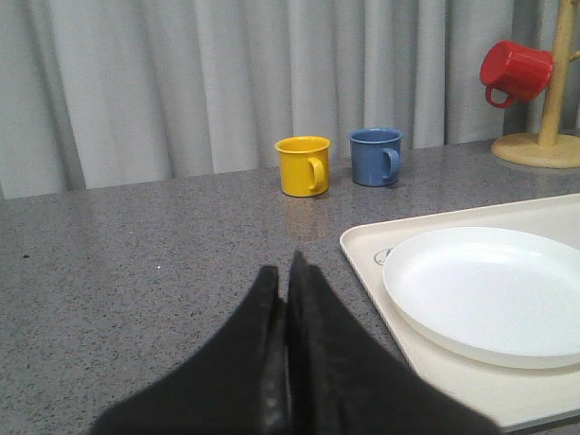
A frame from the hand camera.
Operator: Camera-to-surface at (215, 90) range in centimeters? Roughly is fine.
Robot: 71 cm
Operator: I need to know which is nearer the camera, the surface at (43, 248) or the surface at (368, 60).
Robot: the surface at (43, 248)
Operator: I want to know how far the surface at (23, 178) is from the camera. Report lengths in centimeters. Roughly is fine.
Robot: 72 cm
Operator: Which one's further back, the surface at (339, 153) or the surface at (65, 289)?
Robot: the surface at (339, 153)
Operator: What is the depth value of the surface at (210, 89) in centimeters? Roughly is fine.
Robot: 71 cm
